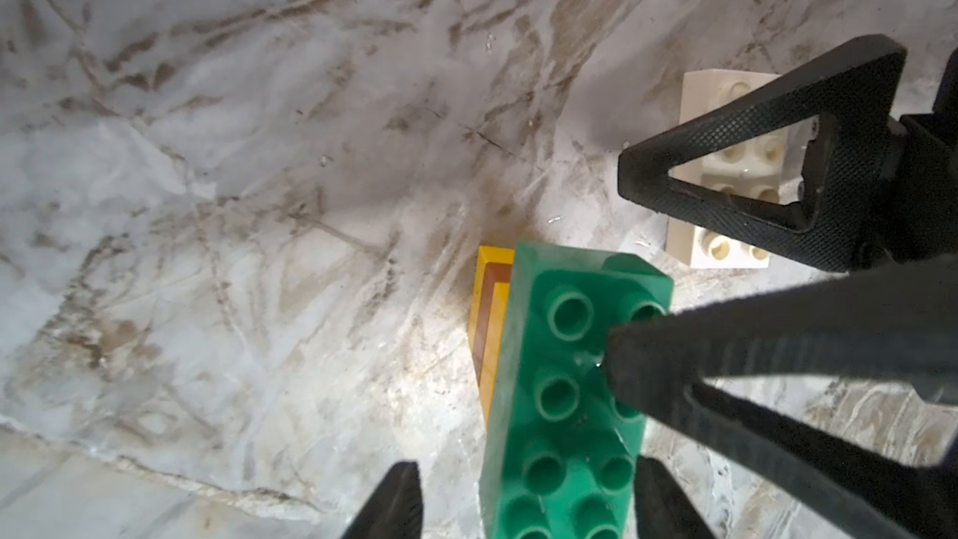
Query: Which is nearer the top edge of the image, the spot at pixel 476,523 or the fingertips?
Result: the fingertips
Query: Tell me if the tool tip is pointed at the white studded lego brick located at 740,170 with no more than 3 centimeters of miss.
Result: nope
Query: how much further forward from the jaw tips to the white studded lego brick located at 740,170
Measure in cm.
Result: 9.9 centimeters
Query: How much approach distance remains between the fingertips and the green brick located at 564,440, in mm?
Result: 8 millimeters
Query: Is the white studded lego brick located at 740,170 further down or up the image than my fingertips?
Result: up
